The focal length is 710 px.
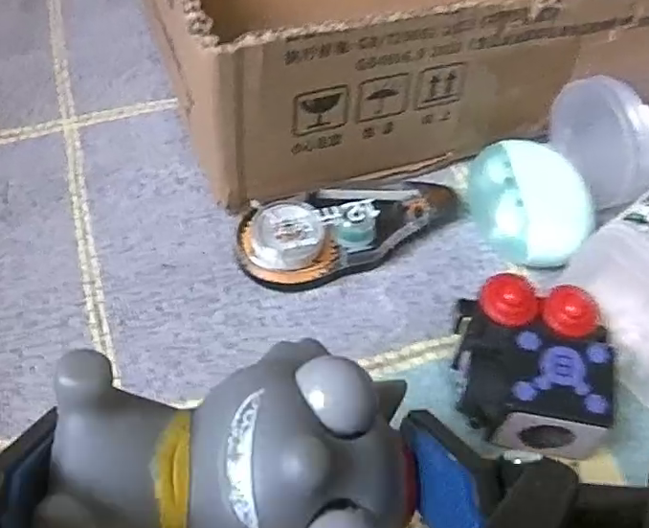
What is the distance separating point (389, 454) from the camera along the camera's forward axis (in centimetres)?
12.4

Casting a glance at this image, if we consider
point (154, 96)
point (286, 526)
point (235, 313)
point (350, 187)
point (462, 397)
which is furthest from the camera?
point (154, 96)

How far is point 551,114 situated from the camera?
292 mm

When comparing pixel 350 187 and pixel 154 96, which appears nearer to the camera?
pixel 350 187

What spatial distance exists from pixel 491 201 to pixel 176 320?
0.407ft

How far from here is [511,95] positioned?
0.28m

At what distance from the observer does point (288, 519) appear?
4.37 inches

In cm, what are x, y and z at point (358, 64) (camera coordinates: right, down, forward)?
(1.2, -6.7, 23.5)

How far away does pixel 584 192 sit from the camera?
0.27 m

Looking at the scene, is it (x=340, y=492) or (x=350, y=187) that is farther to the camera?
(x=350, y=187)

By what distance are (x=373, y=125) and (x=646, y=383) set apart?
0.442 feet

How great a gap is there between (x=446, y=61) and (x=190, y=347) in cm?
13.5

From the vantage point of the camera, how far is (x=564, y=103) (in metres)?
0.28

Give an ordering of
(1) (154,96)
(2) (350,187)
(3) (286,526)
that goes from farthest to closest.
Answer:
(1) (154,96) > (2) (350,187) > (3) (286,526)

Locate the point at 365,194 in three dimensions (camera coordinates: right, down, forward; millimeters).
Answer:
(16, -26, 270)

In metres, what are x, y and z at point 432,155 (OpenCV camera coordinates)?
(0.044, -0.044, 0.288)

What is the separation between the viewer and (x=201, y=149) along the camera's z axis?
26.9 cm

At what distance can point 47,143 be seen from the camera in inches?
11.42

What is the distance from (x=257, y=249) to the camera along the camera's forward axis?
9.91 inches

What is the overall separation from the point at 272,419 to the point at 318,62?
5.64 inches

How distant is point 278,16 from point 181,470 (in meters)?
0.26

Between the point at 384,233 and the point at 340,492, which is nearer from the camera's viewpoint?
the point at 340,492

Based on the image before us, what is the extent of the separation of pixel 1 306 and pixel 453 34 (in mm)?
187
